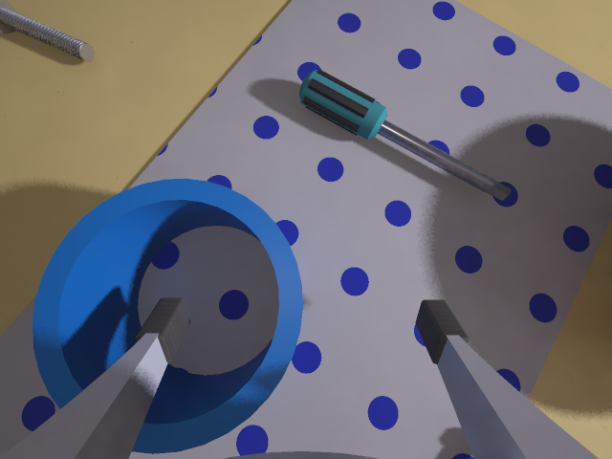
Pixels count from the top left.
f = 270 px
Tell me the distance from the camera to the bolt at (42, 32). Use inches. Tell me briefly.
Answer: Looks like 6.2 in.
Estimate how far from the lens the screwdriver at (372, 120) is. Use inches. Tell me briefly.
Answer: 5.7 in.
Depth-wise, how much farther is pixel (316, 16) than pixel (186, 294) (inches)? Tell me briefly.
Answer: My estimate is 1.4 in.
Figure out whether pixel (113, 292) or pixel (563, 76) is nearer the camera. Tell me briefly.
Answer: That would be pixel (113, 292).
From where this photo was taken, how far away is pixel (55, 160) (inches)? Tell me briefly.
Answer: Estimated at 6.2 in.
